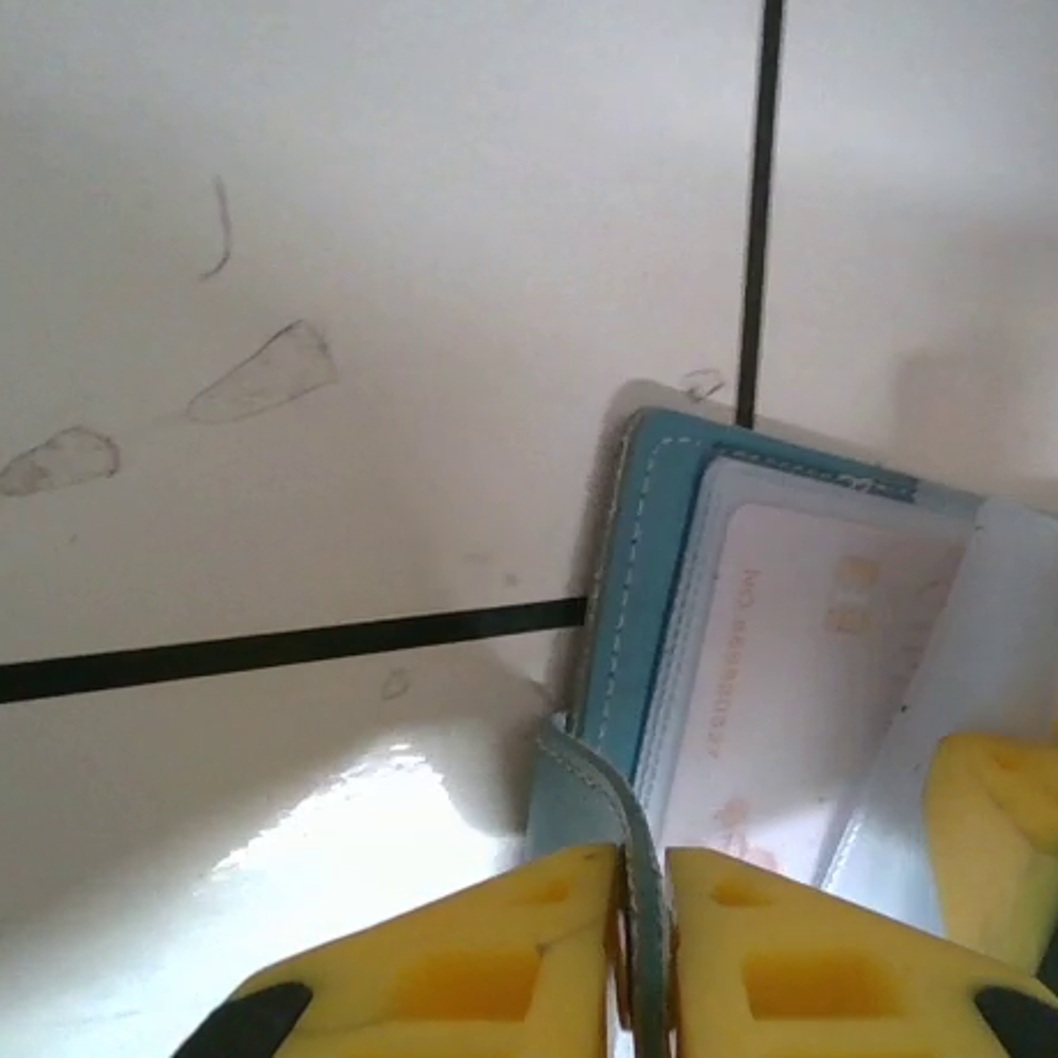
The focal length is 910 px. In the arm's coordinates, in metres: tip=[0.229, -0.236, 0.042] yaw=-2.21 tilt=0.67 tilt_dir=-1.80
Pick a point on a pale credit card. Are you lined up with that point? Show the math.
Pale credit card: at (826, 603)
Spot straight below the gripper: (500, 777)
Gap right in the image ≈ 0.051 m
Gap up in the image ≈ 0.017 m
Image right, in the arm's axes = (cos(yaw), sin(yaw)) = (cos(-2.21), sin(-2.21)) = (-0.597, -0.803)
Image up, in the arm's axes = (-sin(yaw), cos(yaw)) = (0.803, -0.597)
Move = gap right · image right + gap up · image up = 0.051 · (-0.597, -0.803) + 0.017 · (0.803, -0.597) = (-0.017, -0.051) m
New position = tip + move = (0.229, -0.236) + (-0.017, -0.051) = (0.212, -0.287) m
Length of the move = √((-0.017)² + (-0.051)²) = 0.054 m
Lined up (within 0.02 m)? 0.054 ≥ 0.02, so no
